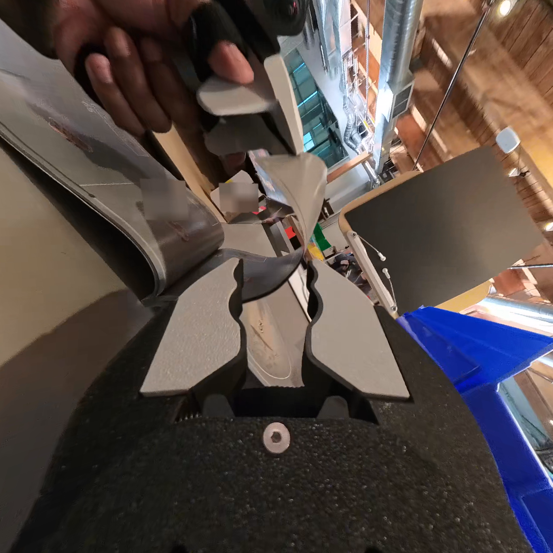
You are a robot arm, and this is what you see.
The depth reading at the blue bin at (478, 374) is 16.8 cm.
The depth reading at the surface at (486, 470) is 4.9 cm.
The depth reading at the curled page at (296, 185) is 14.6 cm.
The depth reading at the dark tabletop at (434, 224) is 53.9 cm.
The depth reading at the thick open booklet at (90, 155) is 17.2 cm.
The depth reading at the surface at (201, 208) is 24.5 cm.
